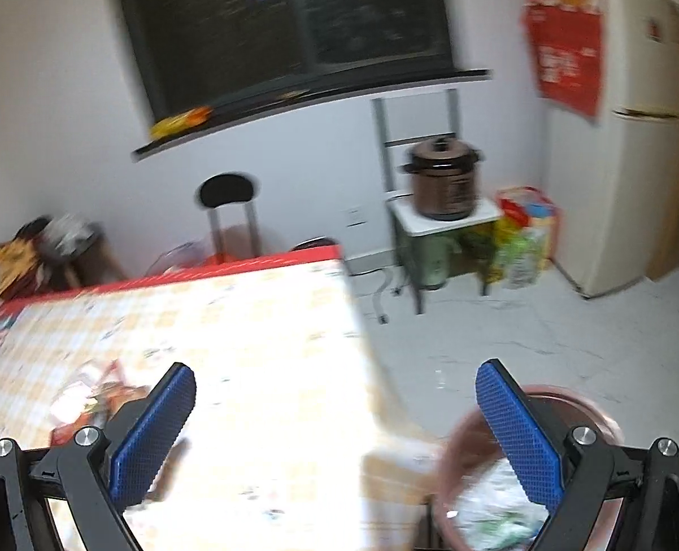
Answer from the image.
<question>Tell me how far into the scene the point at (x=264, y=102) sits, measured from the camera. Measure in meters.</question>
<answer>1.269 meters</answer>
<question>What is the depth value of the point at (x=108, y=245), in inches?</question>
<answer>57.7 inches</answer>
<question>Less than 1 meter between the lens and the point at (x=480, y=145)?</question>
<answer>No</answer>
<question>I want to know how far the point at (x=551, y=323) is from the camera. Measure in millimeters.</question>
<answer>1279 millimeters</answer>
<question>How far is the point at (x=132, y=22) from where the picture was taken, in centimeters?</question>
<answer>98.8 centimeters</answer>
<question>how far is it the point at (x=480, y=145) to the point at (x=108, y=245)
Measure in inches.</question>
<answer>74.1 inches</answer>
